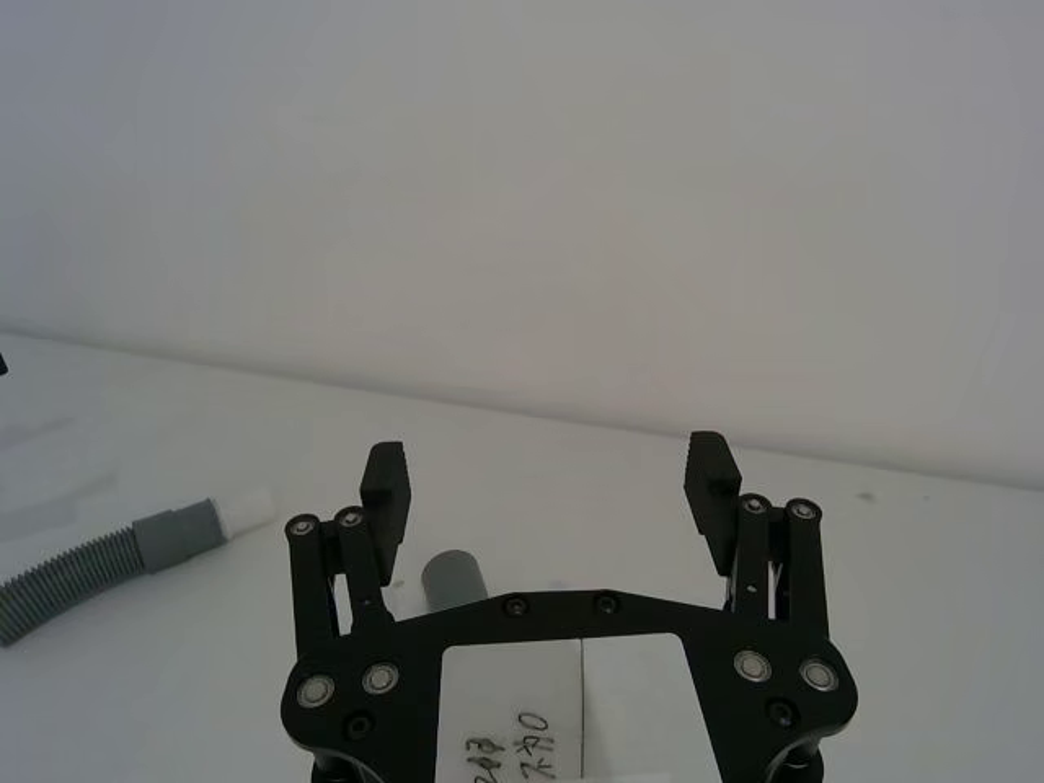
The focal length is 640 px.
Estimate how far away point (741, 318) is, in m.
0.39
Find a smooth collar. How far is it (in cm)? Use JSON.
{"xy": [178, 537], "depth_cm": 30.6}
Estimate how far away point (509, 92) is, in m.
0.35
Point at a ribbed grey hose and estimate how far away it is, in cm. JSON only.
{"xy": [66, 571], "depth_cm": 29.0}
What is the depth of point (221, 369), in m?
0.47
